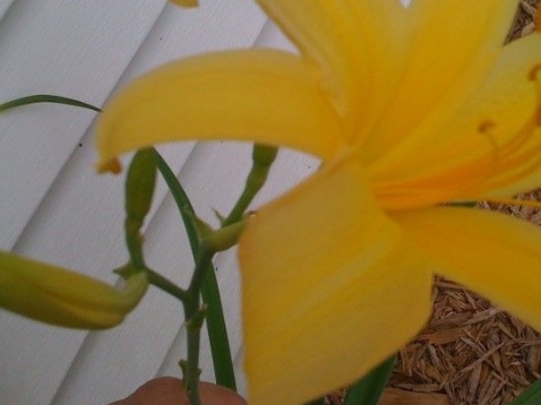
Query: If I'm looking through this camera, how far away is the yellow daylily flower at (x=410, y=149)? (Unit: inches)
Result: 8.1 inches
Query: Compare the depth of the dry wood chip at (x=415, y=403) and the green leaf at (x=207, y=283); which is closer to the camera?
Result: The green leaf
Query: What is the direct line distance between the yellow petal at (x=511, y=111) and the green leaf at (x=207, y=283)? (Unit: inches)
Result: 4.8 inches
